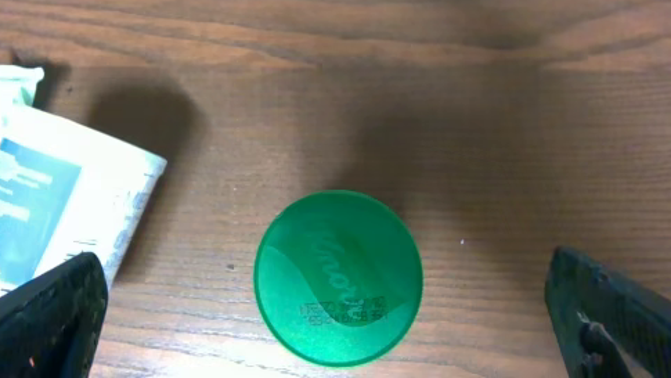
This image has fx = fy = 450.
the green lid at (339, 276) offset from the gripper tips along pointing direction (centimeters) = 6.0
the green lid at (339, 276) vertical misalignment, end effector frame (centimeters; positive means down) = 5.1
